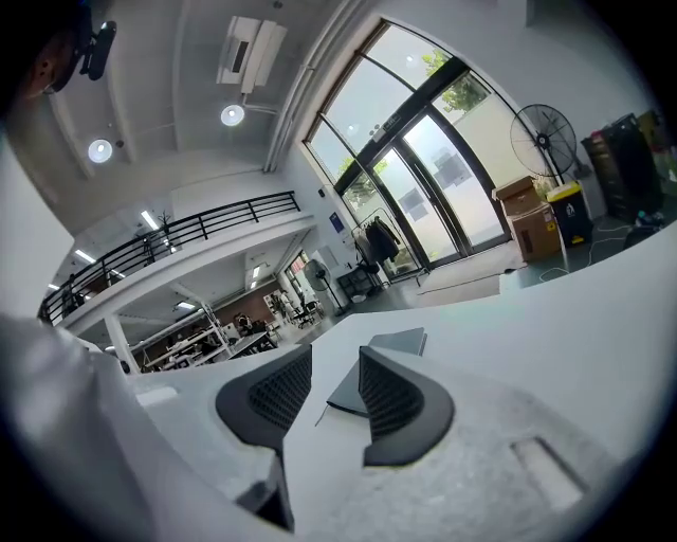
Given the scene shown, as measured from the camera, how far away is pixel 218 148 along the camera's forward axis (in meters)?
3.401

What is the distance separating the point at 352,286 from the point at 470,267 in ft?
8.542

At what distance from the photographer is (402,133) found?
2129mm

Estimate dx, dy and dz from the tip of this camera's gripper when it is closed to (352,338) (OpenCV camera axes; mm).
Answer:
(63, 179, 391)

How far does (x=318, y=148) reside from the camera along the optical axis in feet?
11.562

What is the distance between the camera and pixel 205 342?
3002mm

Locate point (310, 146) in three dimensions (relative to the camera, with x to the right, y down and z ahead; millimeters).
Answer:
(-661, -3176, 3621)

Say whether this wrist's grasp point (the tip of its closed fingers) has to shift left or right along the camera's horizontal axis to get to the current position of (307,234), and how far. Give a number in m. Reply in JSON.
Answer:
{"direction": "left", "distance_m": 0.860}

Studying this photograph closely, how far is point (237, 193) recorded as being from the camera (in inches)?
142.42

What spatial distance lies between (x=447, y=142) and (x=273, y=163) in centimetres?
440.5

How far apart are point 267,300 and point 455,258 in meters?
6.173

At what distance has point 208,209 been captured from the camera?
123.03 inches

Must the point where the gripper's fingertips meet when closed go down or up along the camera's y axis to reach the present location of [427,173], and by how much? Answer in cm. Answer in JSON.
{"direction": "up", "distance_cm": 158.4}

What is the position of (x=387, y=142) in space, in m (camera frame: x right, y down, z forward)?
(0.917, -2.200, 2.336)

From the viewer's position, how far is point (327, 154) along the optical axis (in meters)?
3.418

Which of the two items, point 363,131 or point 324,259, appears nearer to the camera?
point 363,131

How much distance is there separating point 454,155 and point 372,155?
4.731 ft

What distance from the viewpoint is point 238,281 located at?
16.781ft

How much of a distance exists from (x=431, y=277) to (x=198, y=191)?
218.17 inches

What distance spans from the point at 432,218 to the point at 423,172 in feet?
2.612

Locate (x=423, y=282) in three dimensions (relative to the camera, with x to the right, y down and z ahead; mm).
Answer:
(1507, 255, 2540)

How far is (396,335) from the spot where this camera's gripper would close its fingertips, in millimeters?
294

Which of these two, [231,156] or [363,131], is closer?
[363,131]

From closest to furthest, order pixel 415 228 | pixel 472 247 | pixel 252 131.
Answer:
pixel 472 247
pixel 415 228
pixel 252 131

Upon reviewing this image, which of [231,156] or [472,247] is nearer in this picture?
[472,247]

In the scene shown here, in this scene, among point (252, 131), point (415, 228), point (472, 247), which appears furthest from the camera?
point (252, 131)

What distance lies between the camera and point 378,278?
3462 mm
